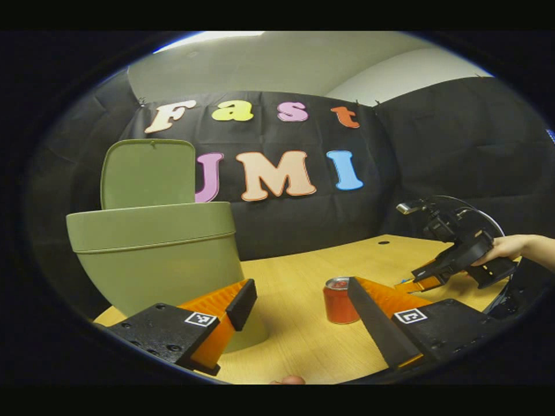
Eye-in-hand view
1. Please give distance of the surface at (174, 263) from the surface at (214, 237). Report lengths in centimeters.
5.3 cm
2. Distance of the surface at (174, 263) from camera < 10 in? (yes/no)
yes
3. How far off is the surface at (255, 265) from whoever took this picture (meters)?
0.721 m
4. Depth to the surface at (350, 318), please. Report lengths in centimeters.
23.9 cm
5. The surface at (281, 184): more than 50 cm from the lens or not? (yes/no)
yes
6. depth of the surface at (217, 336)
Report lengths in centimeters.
7.0 cm
